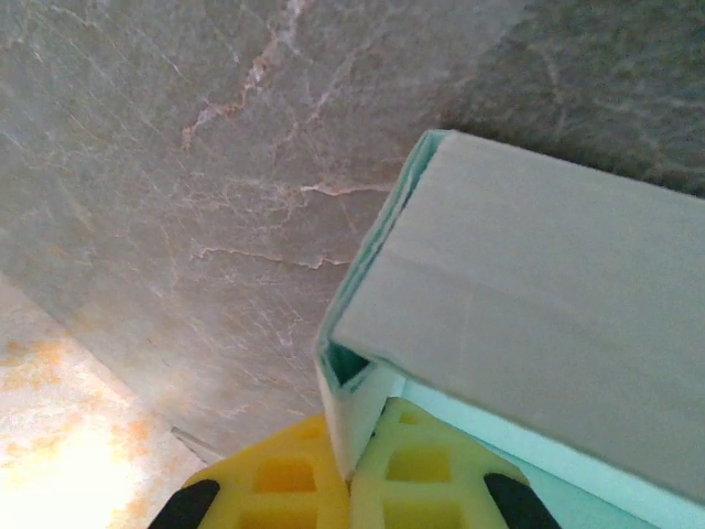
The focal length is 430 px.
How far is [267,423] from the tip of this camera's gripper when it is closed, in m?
0.185

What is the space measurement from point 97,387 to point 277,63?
47.8 centimetres

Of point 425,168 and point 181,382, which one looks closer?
point 425,168

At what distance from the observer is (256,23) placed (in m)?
0.071

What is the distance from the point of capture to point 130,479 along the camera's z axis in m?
0.490

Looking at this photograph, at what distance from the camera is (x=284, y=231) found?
0.110m

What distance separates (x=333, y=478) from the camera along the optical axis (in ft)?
0.210

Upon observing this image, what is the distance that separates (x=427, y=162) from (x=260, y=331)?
0.386 feet

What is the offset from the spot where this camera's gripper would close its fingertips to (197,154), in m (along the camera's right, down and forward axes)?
(-0.037, -0.062, 0.011)

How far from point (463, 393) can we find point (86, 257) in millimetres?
214

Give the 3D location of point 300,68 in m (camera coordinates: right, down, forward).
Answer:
(-0.008, -0.033, 0.073)

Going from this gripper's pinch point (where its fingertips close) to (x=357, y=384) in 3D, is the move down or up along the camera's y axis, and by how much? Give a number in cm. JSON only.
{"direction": "up", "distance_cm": 2.1}

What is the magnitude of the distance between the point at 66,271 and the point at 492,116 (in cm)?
25.7

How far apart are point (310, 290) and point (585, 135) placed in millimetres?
82

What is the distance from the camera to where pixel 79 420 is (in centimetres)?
43.8

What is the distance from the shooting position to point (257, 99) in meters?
0.083

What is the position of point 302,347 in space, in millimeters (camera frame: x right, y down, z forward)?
(-16, 29, 154)

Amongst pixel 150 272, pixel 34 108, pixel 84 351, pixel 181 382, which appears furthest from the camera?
pixel 84 351

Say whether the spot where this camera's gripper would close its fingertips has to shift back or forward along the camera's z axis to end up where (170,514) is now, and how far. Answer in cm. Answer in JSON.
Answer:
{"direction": "back", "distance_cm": 3.7}

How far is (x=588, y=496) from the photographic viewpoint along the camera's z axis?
0.123 m

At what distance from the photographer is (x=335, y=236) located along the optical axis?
101 millimetres

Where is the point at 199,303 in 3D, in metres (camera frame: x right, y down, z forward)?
(-0.059, 0.015, 0.174)

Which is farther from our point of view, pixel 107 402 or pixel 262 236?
pixel 107 402

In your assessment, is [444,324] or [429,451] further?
[429,451]

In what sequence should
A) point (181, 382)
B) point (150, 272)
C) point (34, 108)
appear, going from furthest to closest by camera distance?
point (181, 382) > point (150, 272) > point (34, 108)

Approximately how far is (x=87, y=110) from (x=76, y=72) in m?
0.012

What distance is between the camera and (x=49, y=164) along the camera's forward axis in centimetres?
15.3
